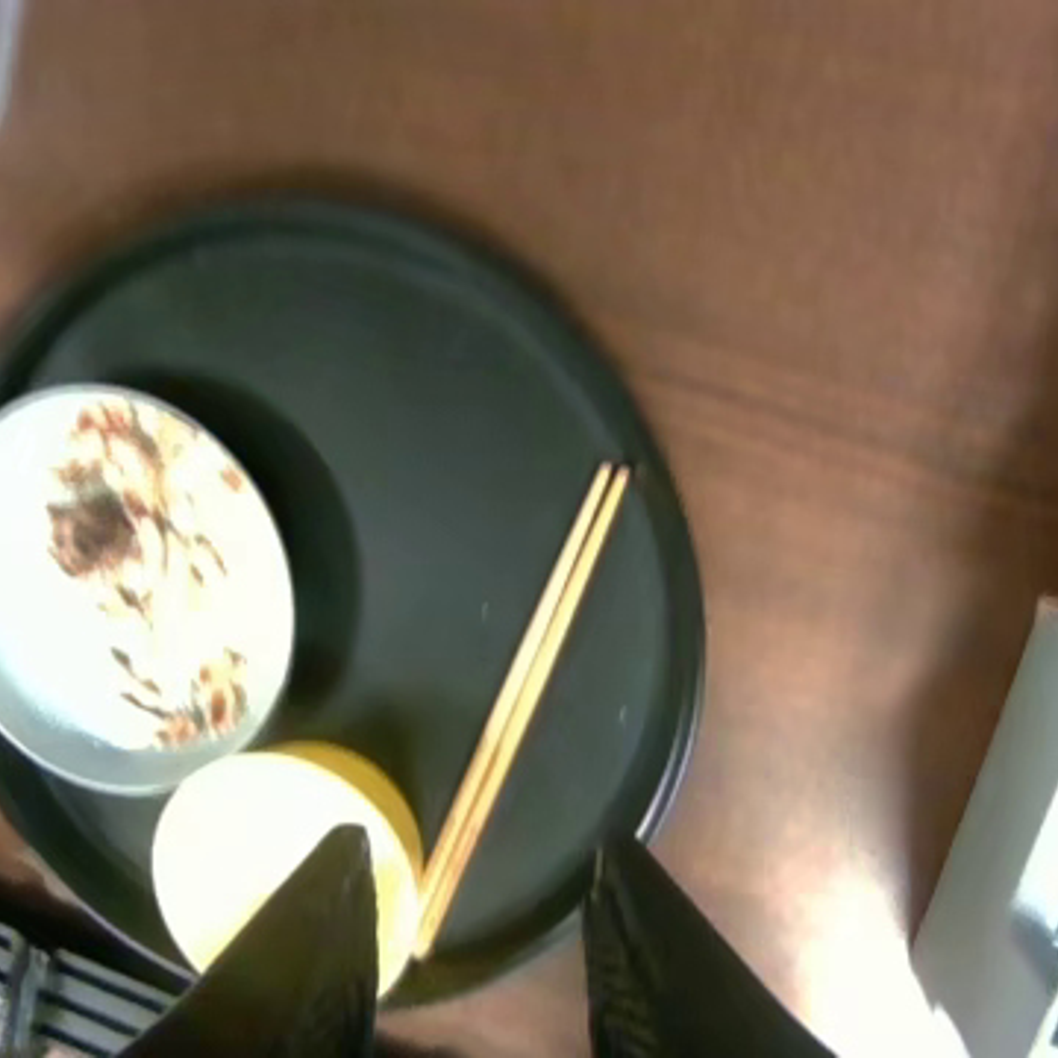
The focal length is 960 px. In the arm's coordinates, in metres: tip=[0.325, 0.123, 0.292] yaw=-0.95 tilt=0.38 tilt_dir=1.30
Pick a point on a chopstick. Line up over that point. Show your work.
Chopstick: pixel (536, 650)
Going straight down, the gripper lands at: (661, 517)
Offset right in the image ≈ -0.051 m
Offset up in the image ≈ -0.059 m
Image right, in the arm's axes = (cos(yaw), sin(yaw)) = (cos(-0.95), sin(-0.95)) = (0.582, -0.813)
Image up, in the arm's axes = (-sin(yaw), cos(yaw)) = (0.813, 0.582)
Move = offset right × image right + offset up × image up = -0.051 × (0.582, -0.813) + (-0.059) × (0.813, 0.582) = (-0.078, 0.007) m
Target = tip + move = (0.325, 0.123) + (-0.078, 0.007) = (0.247, 0.130) m
Distance to move = √((-0.078)² + 0.007²) = 0.078 m
Lined up before moving (within 0.02 m)? 0.078 ≥ 0.02, so no
